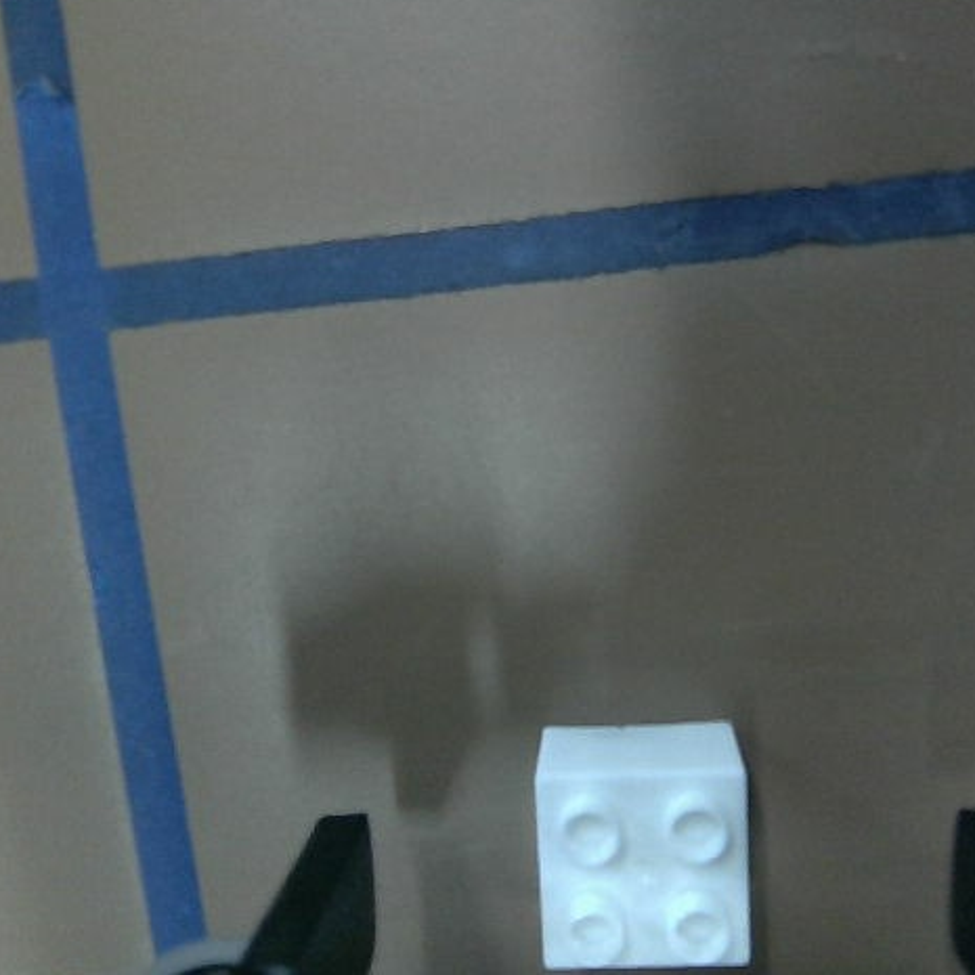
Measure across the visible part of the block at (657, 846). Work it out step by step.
Real size: about 3.2 cm
Edge pixels: (538, 850), (750, 843)
Apparent size = sqrt((750 - 538)^2 + (850 - 843)^2) = 212 px
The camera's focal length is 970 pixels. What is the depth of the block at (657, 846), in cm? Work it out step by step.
Distance = focal length * real size / apparent size = 970 * 3.2 / 212 = 14.6 cm
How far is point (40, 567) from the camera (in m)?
0.17
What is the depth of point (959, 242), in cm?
15.6
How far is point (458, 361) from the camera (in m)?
0.16
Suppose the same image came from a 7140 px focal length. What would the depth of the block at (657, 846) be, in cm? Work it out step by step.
Distance = focal length * real size / apparent size = 7140 * 3.2 / 212 = 107.8 cm
